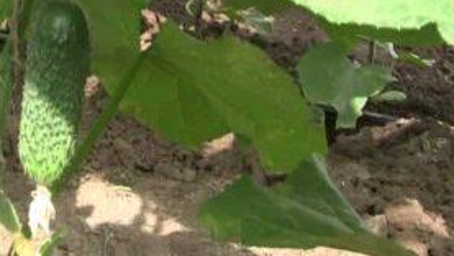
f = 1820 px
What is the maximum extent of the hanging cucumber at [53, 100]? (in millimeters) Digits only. 118
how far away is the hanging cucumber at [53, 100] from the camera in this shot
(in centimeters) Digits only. 93.0
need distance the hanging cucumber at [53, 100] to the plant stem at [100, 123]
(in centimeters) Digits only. 14.2
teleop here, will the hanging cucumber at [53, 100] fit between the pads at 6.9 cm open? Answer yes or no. Yes
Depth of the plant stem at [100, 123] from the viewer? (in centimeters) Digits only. 106.7
